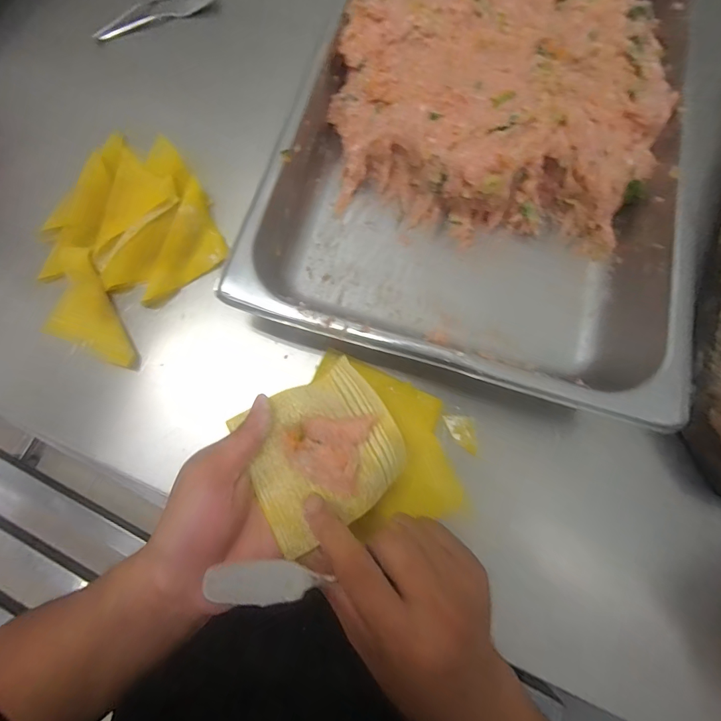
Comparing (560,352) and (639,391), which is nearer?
(639,391)

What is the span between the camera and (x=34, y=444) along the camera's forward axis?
3.171 feet

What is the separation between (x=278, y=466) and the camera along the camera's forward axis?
264 mm

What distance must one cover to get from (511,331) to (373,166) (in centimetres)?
19.1

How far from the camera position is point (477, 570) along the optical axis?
0.253 meters

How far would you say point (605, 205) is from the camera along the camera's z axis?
1.115ft

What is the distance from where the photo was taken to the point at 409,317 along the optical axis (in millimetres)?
348

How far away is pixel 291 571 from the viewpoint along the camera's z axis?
0.211 m

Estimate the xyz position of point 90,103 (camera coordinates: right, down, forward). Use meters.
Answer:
(-0.351, -0.334, 0.459)

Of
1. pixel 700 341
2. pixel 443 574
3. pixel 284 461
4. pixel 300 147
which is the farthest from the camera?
pixel 700 341

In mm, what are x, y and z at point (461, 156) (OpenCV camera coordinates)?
(77, -161, 312)

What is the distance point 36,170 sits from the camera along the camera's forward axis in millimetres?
501

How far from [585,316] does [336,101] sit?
0.932 feet

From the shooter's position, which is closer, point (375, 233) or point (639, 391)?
point (639, 391)

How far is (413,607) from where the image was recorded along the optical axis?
0.219 metres

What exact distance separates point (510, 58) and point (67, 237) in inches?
16.01

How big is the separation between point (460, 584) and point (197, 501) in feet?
0.489

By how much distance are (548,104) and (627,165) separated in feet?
0.260

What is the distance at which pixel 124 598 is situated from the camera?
230 millimetres

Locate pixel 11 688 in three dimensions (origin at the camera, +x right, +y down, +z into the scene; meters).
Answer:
(-0.222, 0.206, 0.253)

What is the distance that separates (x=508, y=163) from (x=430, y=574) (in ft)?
0.948

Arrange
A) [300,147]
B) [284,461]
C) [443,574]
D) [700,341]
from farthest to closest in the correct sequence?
[700,341]
[300,147]
[284,461]
[443,574]

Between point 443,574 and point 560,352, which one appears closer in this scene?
point 443,574
